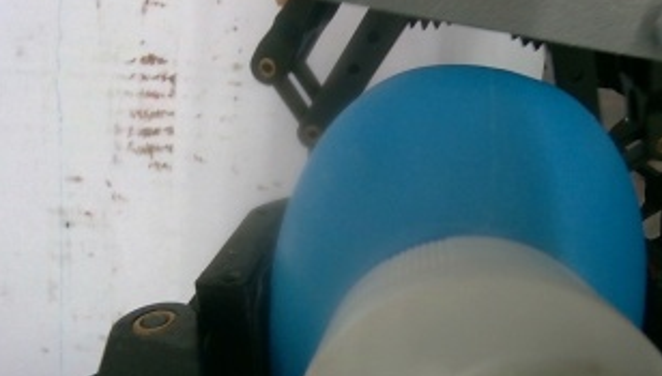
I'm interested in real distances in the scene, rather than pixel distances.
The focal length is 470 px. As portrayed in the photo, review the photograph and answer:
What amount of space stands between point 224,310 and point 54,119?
297 mm

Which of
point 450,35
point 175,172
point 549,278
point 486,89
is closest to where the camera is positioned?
point 549,278

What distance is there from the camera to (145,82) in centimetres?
31.1

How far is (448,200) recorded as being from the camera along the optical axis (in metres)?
0.072

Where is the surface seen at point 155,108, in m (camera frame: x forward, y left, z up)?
(0.311, 0.110, 0.050)

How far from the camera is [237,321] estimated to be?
0.259 feet

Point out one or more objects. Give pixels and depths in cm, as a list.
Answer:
- blue bottle [463,190]: 7.3 cm
- white cap [484,362]: 4.7 cm

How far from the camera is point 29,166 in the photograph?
327mm

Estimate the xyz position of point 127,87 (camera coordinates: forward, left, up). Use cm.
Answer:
(31.2, 12.7, 6.4)

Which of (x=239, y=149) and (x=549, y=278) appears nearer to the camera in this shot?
(x=549, y=278)

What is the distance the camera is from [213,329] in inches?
3.14

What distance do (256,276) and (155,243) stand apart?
0.259m

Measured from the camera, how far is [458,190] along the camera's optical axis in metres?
0.073

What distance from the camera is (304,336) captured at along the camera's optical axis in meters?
0.078

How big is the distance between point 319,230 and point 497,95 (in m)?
0.039

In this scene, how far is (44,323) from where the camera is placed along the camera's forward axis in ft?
1.109

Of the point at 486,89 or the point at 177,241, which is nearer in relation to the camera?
the point at 486,89
